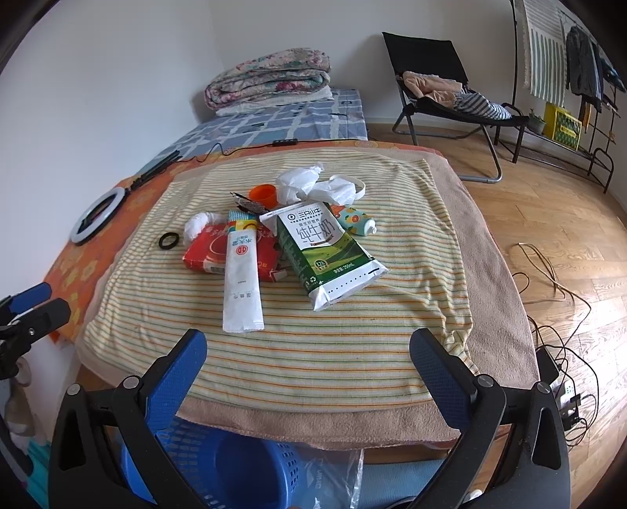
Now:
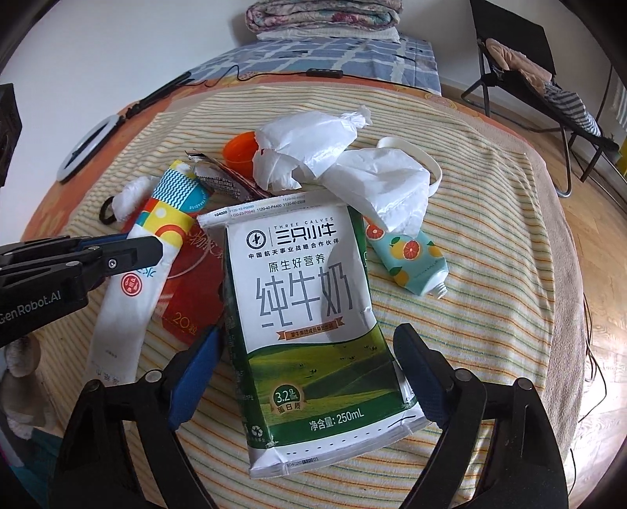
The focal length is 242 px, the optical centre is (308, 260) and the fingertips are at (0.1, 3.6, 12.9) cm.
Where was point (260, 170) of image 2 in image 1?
[281, 196]
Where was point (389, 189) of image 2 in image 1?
[337, 192]
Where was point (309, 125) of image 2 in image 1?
[299, 174]
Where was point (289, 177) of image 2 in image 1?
[295, 196]
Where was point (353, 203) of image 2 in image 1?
[324, 200]
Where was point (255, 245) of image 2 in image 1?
[291, 218]
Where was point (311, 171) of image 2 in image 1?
[304, 192]
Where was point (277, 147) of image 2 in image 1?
[289, 184]
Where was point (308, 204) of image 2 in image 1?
[307, 203]
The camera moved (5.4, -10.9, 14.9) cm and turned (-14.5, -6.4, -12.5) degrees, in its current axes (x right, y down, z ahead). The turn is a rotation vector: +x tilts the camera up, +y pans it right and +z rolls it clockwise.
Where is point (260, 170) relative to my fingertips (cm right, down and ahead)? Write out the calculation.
Same point in image 1: (281, 196)
Lens distortion: small
Without the rotation = (281, 196) rotated by (14.5, 6.4, 12.5) degrees = (330, 123)
Disparity in x = 330 − 260 = 70 px
Pixels from centre = 330 − 308 = 22 px
Depth = (focal length × move right − pixels from centre × move ahead) ÷ disparity = (242 × 5.4 − 22 × 14.9) ÷ 70 = (1306.8 − 327.8) ÷ 70 = 979 ÷ 70 = 14.0 cm
Right of the camera ≈ -3.0 cm
Down from the camera ≈ -5.5 cm
Offset = (right, down, depth) − fingertips = (-3.0, -5.5, 14.0) − (0.1, 3.6, 12.9) = (-3.1, -9.1, 1.1) cm
Between the fingers? no
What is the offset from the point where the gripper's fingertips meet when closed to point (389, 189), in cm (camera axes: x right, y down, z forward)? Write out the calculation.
Same point in image 1: (337, 192)
Lens distortion: small
Without the rotation = (337, 192) rotated by (14.5, 6.4, 12.5) degrees = (393, 130)
Disparity in y = 130 − 189 = -59 px
Pixels from centre = 130 − 260 = -130 px
Depth = (focal length × move down − pixels from centre × move ahead) ÷ disparity = (242 × (-10.9) − (-130) × 14.9) ÷ (-59) = (-2637.8 − (-1937)) ÷ (-59) = -700.8 ÷ (-59) = 11.9 cm
Right of the camera ≈ 4.3 cm
Down from the camera ≈ -3.8 cm
Offset = (right, down, depth) − fingertips = (4.3, -3.8, 11.9) − (0.1, 3.6, 12.9) = (4.2, -7.4, -1.0) cm
Between the fingers? no
